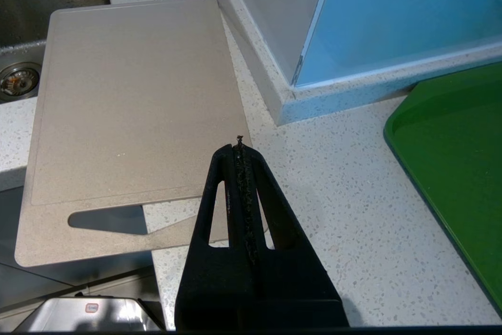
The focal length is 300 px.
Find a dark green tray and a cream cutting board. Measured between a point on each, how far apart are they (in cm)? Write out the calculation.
Dark green tray: at (447, 125), depth ≈ 34.1 cm
Cream cutting board: at (140, 113), depth ≈ 35.8 cm
Difference across the image ≈ 35.4 cm
Depth difference = 35.8 − 34.1 = 1.7 cm
Distance = √(difference across the image² + depth difference²) = √(35.4² + 1.7²) = 35.4 cm
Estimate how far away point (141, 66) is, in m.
0.392
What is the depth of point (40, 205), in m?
0.310
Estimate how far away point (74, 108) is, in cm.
36.6
